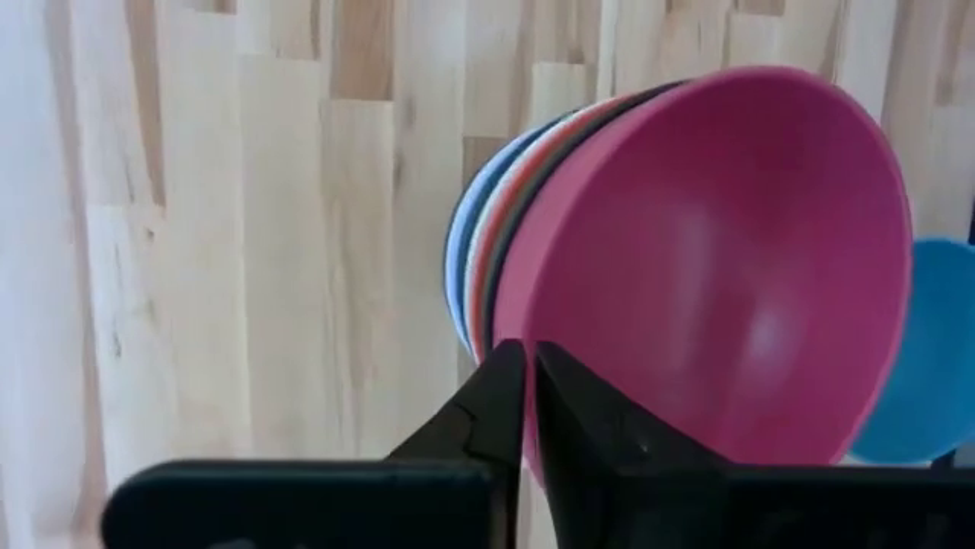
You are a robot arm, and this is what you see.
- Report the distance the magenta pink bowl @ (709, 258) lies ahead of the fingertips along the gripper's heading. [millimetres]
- 78 mm
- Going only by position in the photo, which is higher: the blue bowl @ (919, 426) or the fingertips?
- the fingertips
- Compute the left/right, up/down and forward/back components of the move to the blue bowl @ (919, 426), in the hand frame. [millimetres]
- right 304 mm, then down 169 mm, then forward 205 mm
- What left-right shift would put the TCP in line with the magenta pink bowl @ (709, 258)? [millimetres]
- right 70 mm
